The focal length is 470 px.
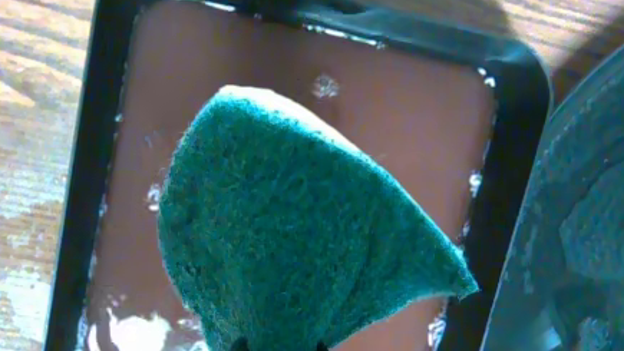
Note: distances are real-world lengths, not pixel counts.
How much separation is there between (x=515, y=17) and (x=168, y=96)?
175 millimetres

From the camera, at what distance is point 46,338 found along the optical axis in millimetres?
186

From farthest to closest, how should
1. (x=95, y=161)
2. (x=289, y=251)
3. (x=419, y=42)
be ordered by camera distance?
(x=419, y=42) > (x=95, y=161) > (x=289, y=251)

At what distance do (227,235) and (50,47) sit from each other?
18.0cm

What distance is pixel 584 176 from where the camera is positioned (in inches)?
9.86

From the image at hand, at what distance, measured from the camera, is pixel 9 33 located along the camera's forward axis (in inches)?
8.20

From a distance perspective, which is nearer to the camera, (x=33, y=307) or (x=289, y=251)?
(x=289, y=251)

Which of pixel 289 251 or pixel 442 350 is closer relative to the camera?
pixel 289 251

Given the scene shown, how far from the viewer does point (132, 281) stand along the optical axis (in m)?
0.22

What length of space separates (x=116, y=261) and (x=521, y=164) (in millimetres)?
192

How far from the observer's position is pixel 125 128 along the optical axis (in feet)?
0.70

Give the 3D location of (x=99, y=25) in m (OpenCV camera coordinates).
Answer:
(-0.082, -0.058, 0.176)

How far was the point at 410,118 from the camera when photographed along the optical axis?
23.4cm

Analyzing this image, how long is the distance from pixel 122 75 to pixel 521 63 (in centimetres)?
17.6

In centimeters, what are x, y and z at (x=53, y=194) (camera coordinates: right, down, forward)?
(-12.6, 0.9, 21.6)

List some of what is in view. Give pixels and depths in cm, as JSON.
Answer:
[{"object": "wet rectangular brown tray", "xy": [88, 228], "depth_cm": 20.4}]

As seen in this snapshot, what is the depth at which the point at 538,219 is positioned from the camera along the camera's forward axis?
24.9cm

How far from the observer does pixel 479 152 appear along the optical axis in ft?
0.78
